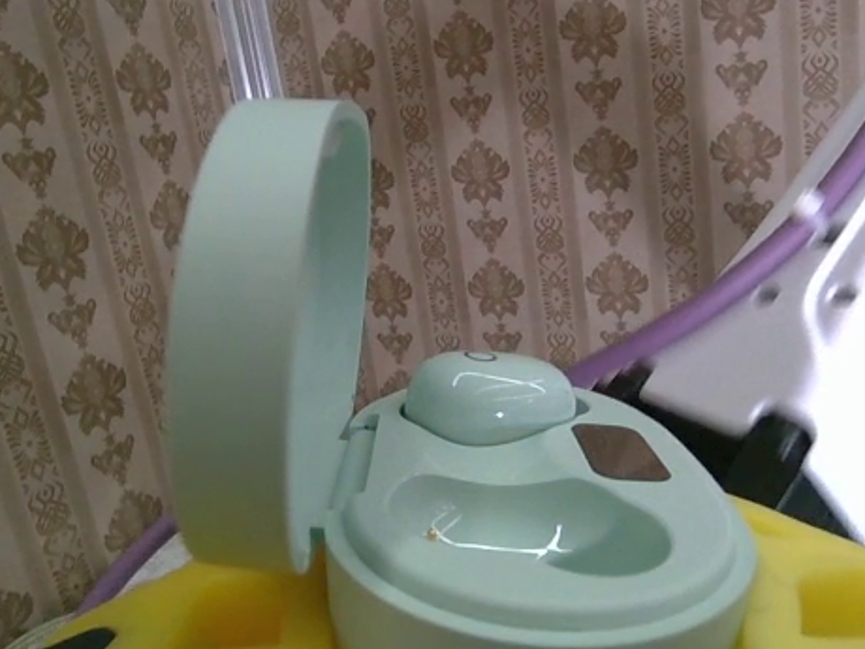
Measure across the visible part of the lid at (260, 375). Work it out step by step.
Actual size ≈ 3.8 cm
Edge pixels: (243, 567), (286, 101)
Size in pixels = sqrt((286 - 243)^2 + (567 - 101)^2) = 468 px
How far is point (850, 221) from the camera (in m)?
0.18
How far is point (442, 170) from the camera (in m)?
0.83
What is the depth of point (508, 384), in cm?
8.4
